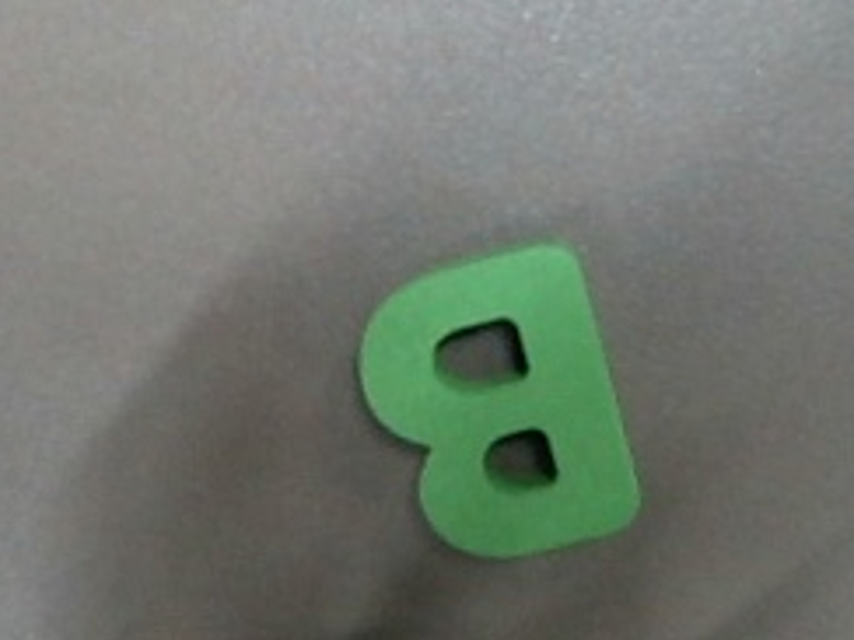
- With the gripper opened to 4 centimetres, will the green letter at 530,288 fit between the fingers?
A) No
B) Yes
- B) Yes
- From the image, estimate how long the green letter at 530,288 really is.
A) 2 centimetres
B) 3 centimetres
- B) 3 centimetres
